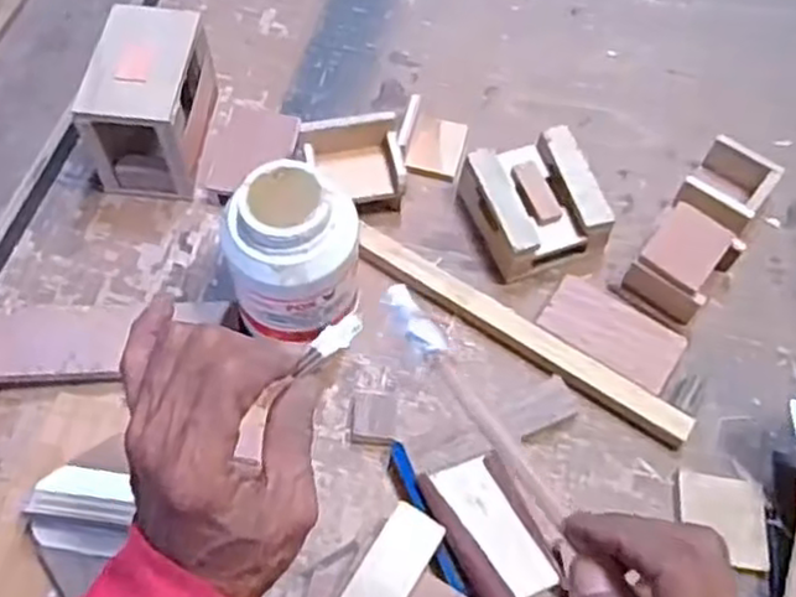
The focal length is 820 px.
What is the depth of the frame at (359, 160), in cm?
71.6
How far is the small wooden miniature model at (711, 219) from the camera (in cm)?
68.2
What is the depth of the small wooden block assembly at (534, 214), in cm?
69.9
